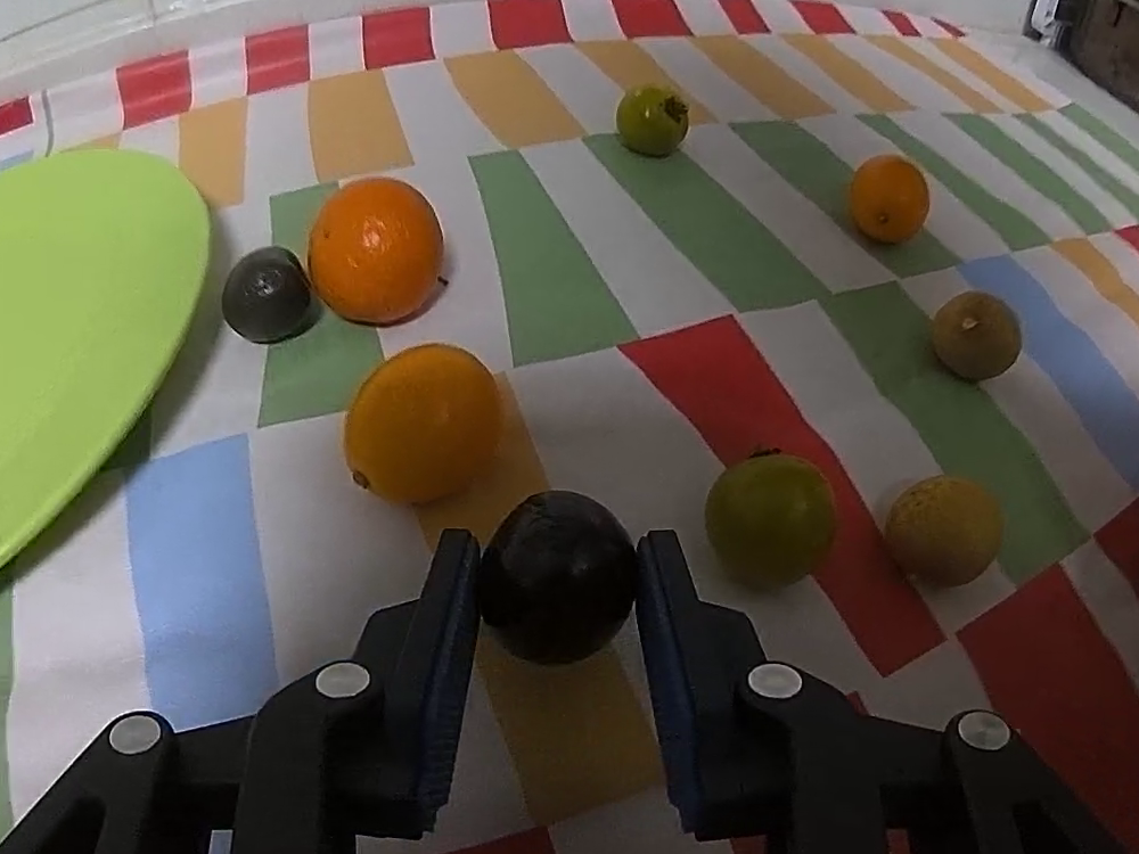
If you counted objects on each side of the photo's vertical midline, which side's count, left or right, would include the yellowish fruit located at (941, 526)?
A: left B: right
B
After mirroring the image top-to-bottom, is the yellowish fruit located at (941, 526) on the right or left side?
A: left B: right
B
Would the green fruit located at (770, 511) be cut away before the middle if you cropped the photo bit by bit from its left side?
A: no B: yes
A
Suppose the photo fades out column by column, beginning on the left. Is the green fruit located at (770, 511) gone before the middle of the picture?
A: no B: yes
A
